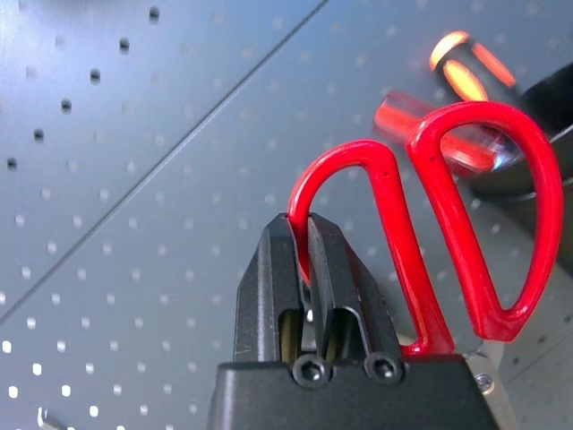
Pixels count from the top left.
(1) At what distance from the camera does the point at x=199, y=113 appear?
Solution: I'd say 22.1 centimeters.
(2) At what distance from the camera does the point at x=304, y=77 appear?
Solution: I'd say 21.6 centimeters.
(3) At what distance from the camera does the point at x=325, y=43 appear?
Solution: I'd say 21.5 centimeters.
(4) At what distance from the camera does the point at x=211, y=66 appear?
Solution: I'd say 21.7 centimeters.
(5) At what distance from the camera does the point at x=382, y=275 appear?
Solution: I'd say 24.7 centimeters.
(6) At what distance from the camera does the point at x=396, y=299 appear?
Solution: I'd say 25.2 centimeters.
